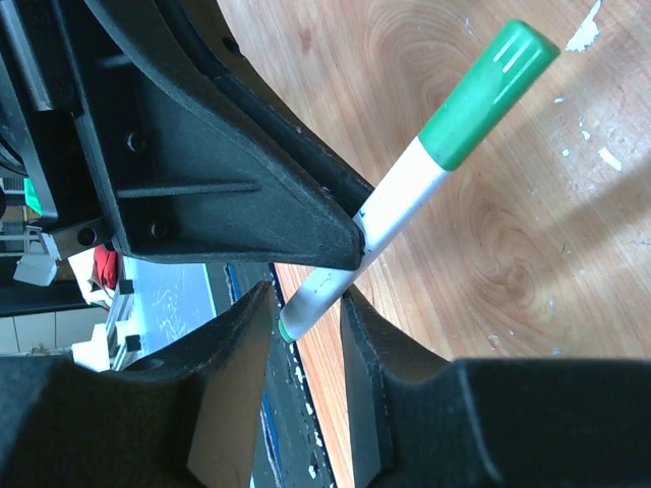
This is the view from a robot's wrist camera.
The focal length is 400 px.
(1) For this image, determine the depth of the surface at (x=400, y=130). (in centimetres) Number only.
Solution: 19.2
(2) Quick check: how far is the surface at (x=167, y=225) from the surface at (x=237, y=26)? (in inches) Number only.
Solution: 10.8
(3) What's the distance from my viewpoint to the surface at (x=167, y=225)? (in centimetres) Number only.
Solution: 13.9
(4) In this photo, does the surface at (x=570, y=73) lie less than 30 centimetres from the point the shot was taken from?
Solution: yes
